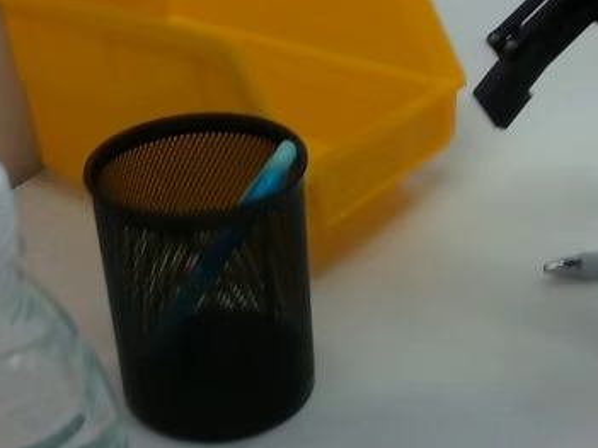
Say the depth of the spot at [118, 280]. In centimeters, please. Round it. Answer in JSON. -> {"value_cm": 38}
Based on this photo, what's the distance between the spot at [433, 241] and the spot at [120, 147] (centimeters)? Round it. Answer in JSON. -> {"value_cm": 19}
How far is the spot at [520, 247] from where the picture was taken (centimeters)? Round it. Answer in JSON. -> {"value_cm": 51}
Please tell me the depth of the spot at [433, 241] as seen from the camera. In centimeters, please. Round it. Answer in JSON. -> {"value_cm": 52}
